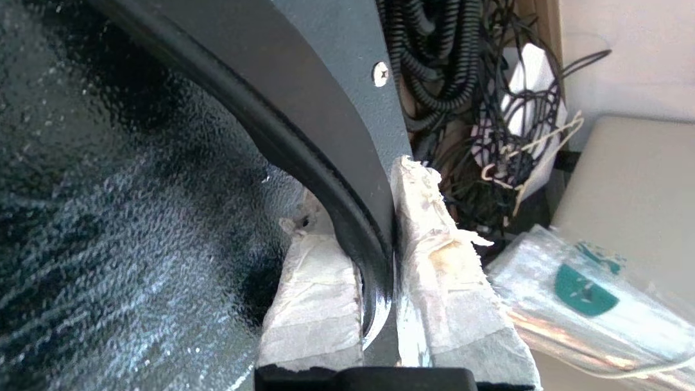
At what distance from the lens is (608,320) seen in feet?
1.95

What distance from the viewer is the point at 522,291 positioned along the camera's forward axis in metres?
0.62

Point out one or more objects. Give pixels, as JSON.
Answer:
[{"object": "case", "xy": [282, 46]}]

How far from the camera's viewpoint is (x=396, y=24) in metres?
0.51

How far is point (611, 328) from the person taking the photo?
592mm
